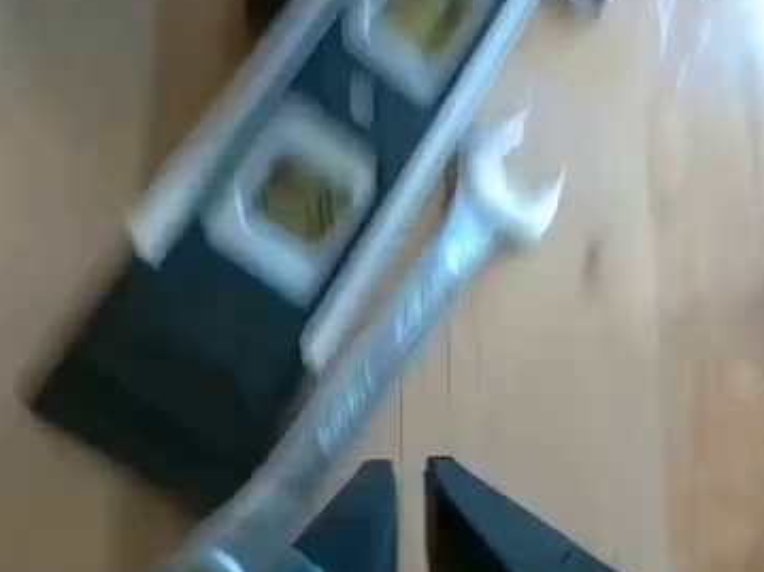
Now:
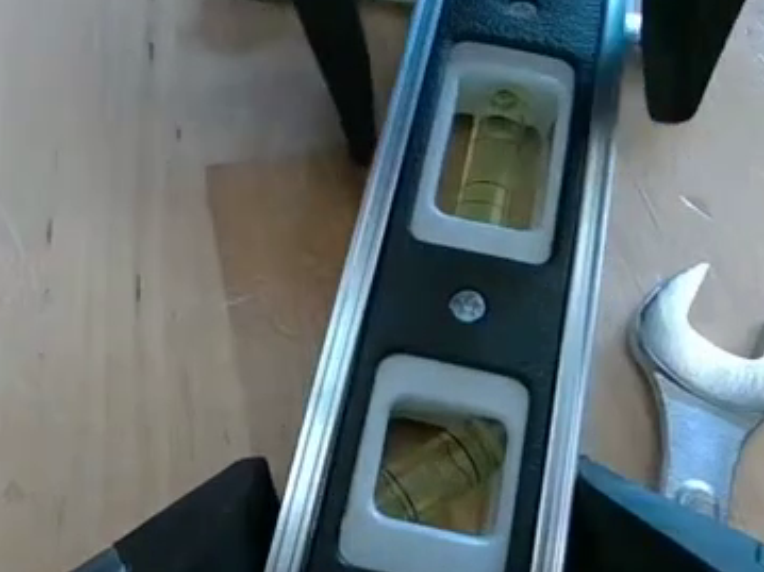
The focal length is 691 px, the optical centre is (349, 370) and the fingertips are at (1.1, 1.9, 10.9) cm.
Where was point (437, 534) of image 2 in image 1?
[274, 252]
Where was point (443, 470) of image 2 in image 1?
[300, 211]
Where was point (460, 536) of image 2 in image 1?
[290, 258]
